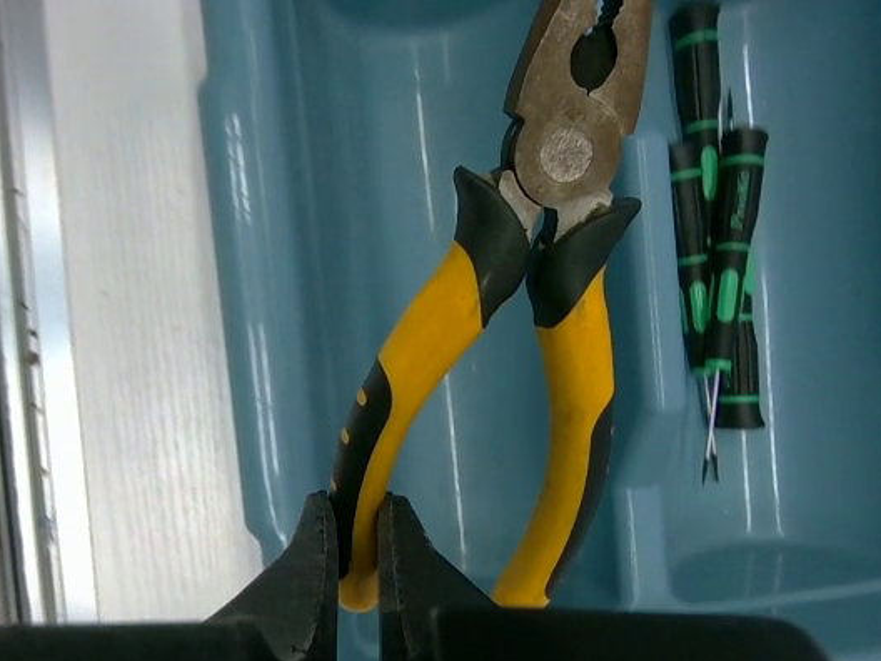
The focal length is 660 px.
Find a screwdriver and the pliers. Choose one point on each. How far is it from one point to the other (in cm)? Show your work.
Screwdriver: at (741, 171), depth ~ 26.0 cm
Pliers: at (574, 95), depth ~ 10.7 cm
Gap in the image plane ~ 12.4 cm
Depth gap = 26.0 - 10.7 = 15.3 cm
Straight-line distance = sqrt(gap in the image plane**2 + depth gap**2) = sqrt(12.4**2 + 15.3**2) = 19.7 cm
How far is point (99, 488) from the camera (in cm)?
28.1
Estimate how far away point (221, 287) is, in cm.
19.4
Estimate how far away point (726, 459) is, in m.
0.287
